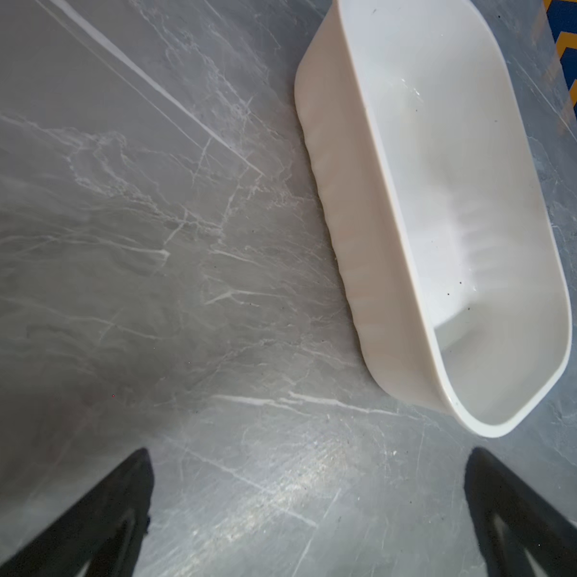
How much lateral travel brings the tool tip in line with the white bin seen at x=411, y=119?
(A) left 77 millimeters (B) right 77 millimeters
B
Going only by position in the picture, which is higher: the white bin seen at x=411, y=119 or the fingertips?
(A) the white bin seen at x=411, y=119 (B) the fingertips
A
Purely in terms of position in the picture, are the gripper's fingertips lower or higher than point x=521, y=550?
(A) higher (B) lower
A
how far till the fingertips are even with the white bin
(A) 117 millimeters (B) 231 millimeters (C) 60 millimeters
B
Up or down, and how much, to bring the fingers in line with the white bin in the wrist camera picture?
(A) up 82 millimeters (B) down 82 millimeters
A
